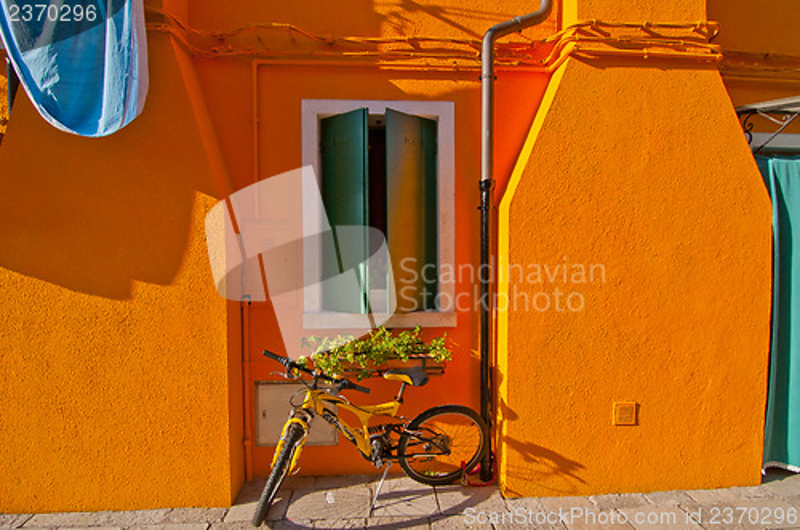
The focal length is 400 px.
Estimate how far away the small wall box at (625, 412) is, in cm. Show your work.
Endpoints: (612, 414), (638, 414)
True span ~ 22.6 cm
Span in pixels = 638 - 612 = 26 px
Depth = focal length * true span / span in pixels = 400 * 22.6 / 26 = 347.7 cm
